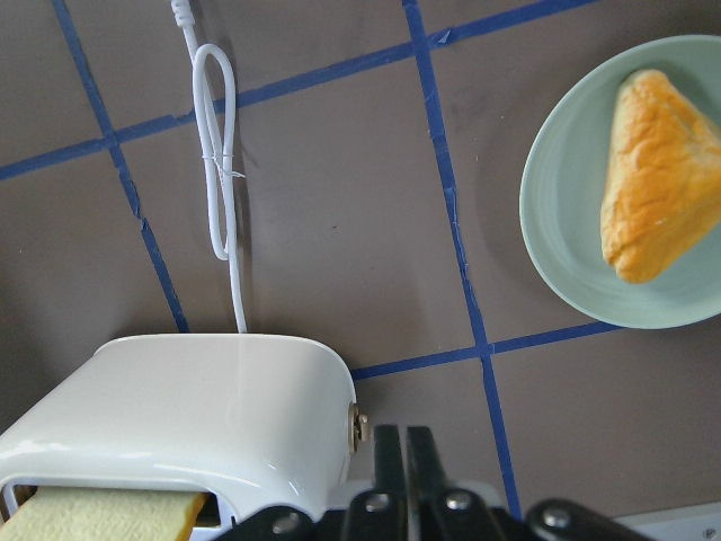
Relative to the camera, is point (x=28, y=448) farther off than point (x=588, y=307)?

no

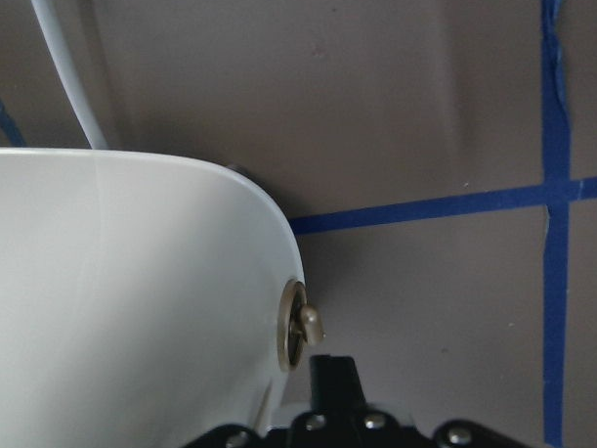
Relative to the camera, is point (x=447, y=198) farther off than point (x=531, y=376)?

no

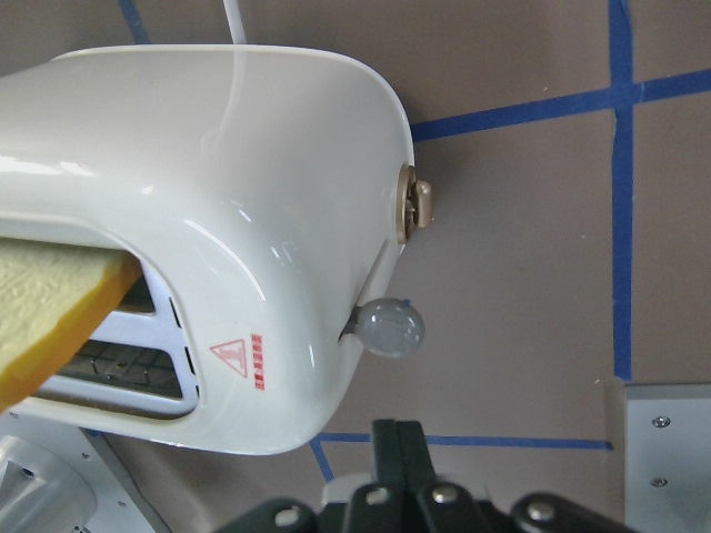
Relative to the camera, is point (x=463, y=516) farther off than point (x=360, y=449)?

no

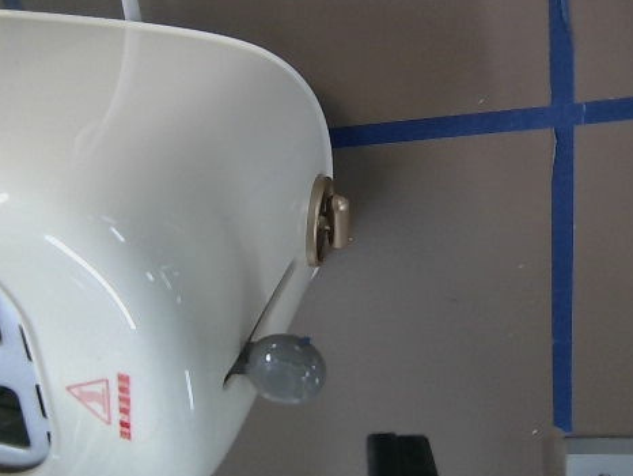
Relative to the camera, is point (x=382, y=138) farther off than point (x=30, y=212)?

yes

